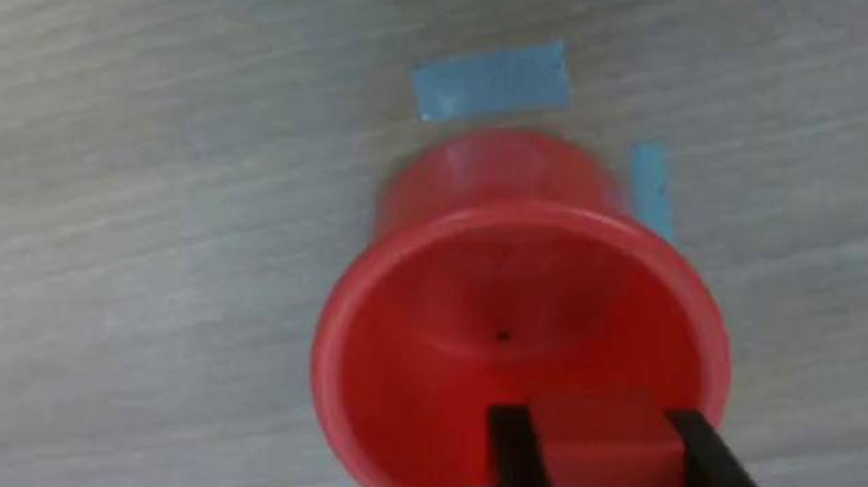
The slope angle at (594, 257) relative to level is 13°.
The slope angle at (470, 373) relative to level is 89°.
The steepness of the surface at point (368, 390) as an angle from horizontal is 88°.
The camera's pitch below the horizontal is 63°.
